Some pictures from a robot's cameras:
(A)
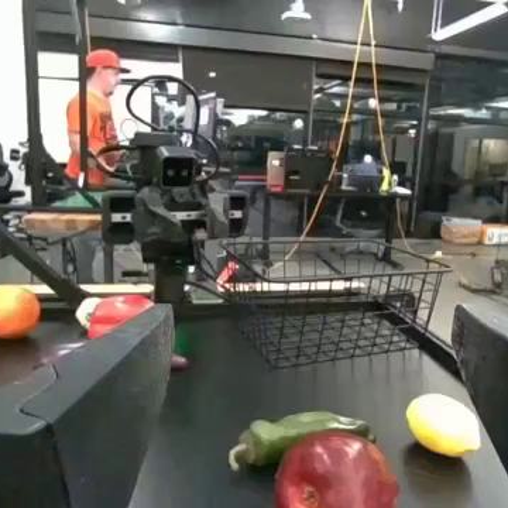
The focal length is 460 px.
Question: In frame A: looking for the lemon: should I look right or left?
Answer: right

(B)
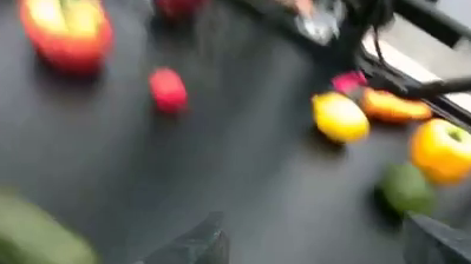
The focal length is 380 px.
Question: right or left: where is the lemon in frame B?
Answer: right

